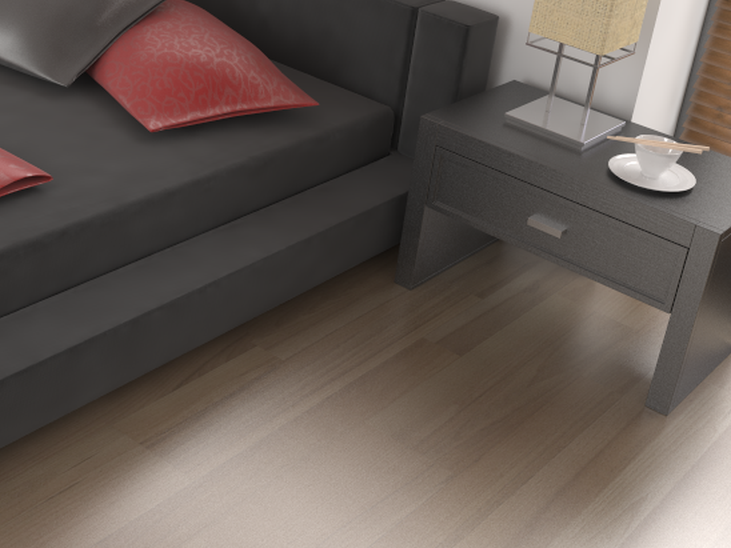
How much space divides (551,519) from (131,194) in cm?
101

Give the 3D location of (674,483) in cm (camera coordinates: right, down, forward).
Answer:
(58, 39, 225)

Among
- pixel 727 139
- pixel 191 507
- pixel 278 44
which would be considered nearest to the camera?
pixel 191 507

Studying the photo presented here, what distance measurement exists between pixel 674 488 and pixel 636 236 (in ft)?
1.61

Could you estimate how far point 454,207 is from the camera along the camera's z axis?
2.61 m

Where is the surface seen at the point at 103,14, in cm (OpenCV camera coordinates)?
(-62, -62, 278)

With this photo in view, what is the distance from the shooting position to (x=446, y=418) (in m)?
2.34

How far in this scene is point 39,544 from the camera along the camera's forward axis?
1898 mm

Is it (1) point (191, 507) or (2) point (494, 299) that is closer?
(1) point (191, 507)

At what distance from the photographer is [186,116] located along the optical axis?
8.48 feet

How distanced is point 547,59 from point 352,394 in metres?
1.01

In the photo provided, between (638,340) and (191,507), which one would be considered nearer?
(191,507)

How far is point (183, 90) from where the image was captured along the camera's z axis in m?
2.61

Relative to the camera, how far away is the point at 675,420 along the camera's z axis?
2433mm

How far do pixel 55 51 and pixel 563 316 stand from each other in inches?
52.3

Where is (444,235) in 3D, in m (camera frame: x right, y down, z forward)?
(0.19, -0.09, 2.78)

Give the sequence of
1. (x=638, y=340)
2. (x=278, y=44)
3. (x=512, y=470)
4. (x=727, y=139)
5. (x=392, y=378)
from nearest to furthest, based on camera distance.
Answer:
1. (x=512, y=470)
2. (x=392, y=378)
3. (x=638, y=340)
4. (x=727, y=139)
5. (x=278, y=44)

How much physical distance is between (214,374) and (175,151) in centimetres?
50

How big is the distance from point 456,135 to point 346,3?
59cm

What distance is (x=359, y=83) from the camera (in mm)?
2977

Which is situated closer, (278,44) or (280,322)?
(280,322)

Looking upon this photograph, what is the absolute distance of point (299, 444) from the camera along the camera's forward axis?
220 centimetres

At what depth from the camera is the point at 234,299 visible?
2370 millimetres
